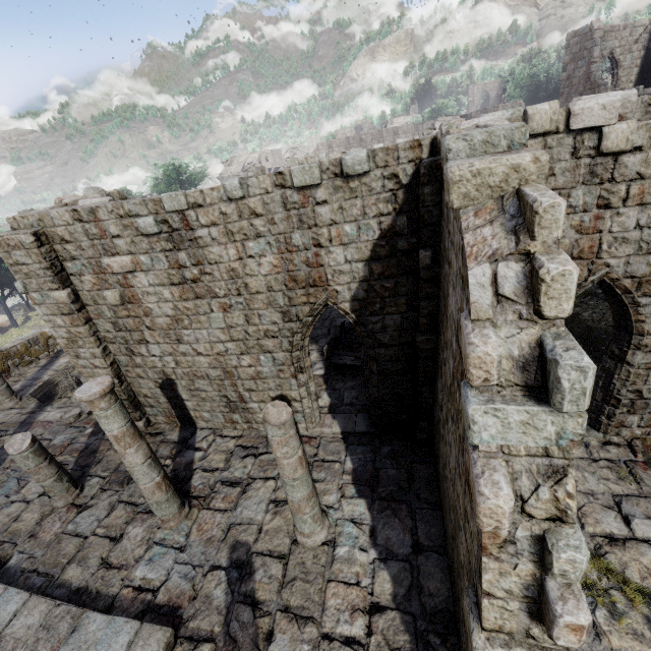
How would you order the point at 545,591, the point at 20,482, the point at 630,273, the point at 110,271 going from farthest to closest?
the point at 20,482
the point at 110,271
the point at 630,273
the point at 545,591

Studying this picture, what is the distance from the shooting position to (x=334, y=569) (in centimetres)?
625

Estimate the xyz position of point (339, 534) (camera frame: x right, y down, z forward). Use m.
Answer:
(0.29, 4.37, 6.80)

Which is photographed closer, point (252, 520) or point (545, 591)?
point (545, 591)

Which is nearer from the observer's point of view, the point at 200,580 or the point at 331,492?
the point at 200,580

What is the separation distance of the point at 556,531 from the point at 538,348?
1301mm

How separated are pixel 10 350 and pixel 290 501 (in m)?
17.5

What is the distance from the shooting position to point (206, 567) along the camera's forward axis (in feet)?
21.9

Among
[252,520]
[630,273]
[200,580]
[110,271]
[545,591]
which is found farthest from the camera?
[110,271]

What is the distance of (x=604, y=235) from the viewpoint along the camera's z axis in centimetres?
563

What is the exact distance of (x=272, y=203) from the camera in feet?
21.6

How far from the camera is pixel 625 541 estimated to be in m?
5.86

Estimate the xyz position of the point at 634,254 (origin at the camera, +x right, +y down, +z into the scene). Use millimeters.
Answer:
(5376, -1231, 5668)

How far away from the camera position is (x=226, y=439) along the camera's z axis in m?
9.88

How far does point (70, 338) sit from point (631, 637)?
13145mm

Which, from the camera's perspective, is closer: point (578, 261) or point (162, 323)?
point (578, 261)

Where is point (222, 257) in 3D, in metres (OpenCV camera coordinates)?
(-2.35, -1.54, 7.42)

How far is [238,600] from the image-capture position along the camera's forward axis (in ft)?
19.8

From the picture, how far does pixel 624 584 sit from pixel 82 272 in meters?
12.8

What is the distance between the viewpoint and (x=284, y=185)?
6387 millimetres

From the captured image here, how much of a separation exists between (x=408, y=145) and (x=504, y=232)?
12.8ft

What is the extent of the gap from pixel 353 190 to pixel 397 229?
43.8 inches

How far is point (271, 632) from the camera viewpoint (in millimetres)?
5566
